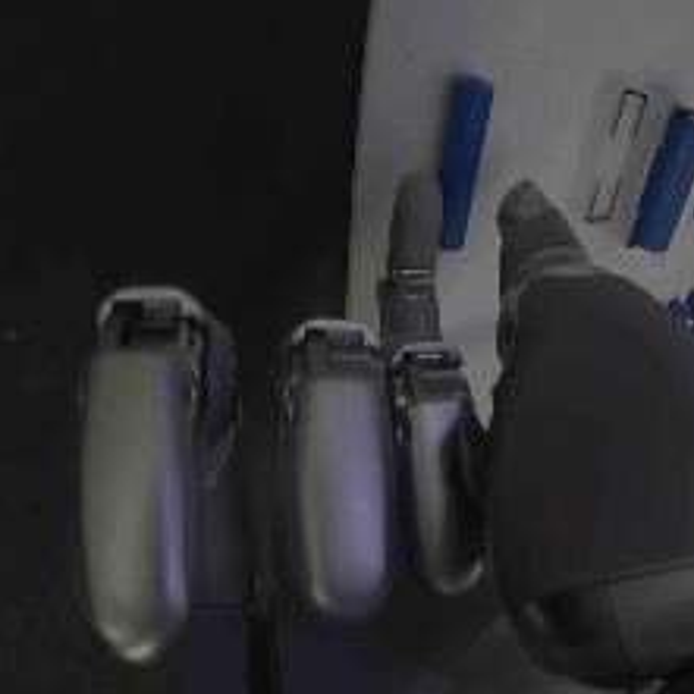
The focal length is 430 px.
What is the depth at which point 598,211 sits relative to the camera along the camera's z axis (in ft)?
0.567

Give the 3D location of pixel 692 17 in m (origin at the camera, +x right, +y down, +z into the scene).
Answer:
(0.170, -0.139, 0.139)

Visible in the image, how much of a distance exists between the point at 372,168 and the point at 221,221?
0.165 ft

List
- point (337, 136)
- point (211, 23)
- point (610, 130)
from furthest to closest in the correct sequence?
point (610, 130) → point (337, 136) → point (211, 23)

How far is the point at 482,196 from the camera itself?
0.157m

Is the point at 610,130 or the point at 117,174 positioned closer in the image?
the point at 117,174

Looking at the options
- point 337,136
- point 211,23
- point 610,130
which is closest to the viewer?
point 211,23

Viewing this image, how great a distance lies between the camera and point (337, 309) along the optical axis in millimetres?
162

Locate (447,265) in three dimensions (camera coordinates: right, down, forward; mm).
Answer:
(40, -26, 166)

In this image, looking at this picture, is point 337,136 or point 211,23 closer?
point 211,23

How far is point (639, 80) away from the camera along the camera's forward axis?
15.0 centimetres

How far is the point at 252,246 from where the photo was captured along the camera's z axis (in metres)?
0.139

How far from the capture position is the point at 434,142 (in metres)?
0.138

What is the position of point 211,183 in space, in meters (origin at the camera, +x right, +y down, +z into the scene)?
(-0.042, -0.038, 0.124)

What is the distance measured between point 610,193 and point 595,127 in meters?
0.029

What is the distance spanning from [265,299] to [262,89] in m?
0.058

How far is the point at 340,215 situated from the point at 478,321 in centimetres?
8.4

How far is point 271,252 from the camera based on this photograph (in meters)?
0.142

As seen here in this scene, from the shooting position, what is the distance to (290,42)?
0.109m

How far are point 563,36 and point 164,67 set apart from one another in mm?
140

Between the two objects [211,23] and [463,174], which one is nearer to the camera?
[211,23]

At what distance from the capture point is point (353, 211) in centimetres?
14.2

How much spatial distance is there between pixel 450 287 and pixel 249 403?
0.300 feet
